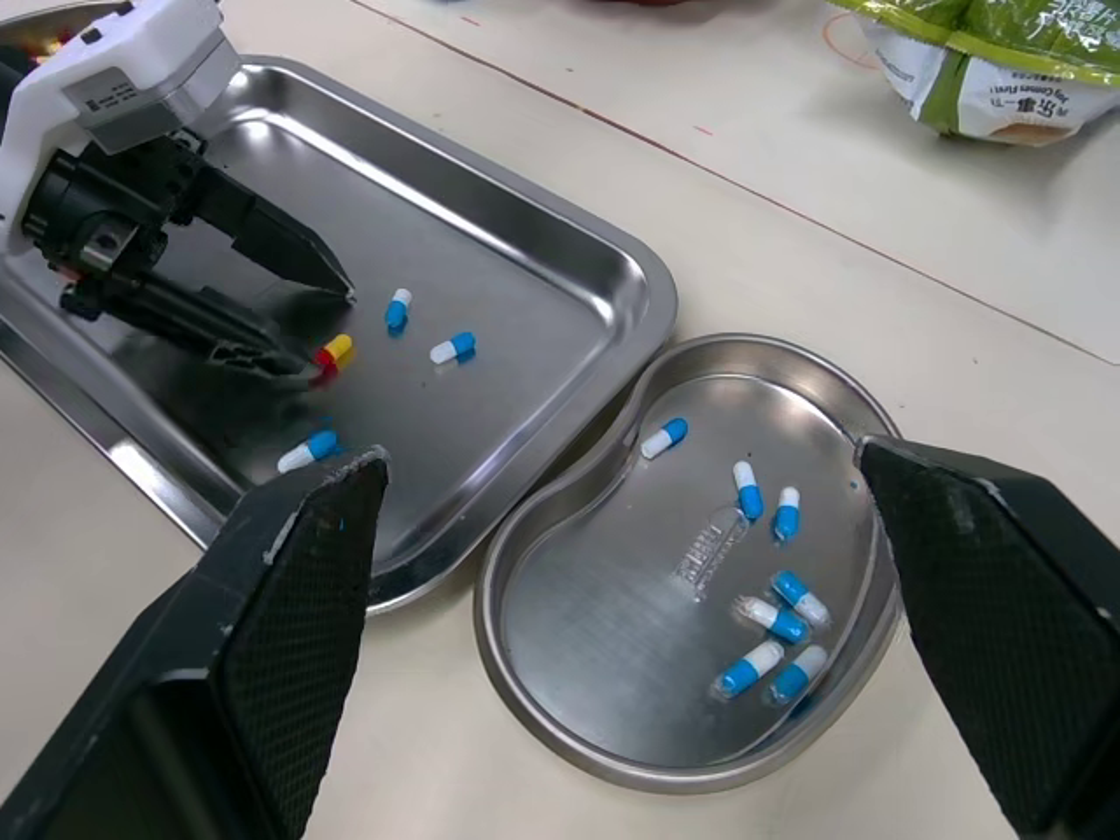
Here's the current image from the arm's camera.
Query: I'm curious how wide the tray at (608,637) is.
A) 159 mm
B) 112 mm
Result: B) 112 mm
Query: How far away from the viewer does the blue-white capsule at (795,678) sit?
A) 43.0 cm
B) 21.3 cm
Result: B) 21.3 cm
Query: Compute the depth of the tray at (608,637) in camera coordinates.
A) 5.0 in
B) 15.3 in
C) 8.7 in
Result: C) 8.7 in
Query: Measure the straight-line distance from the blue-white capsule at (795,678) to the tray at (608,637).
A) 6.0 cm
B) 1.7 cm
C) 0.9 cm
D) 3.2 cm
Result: A) 6.0 cm
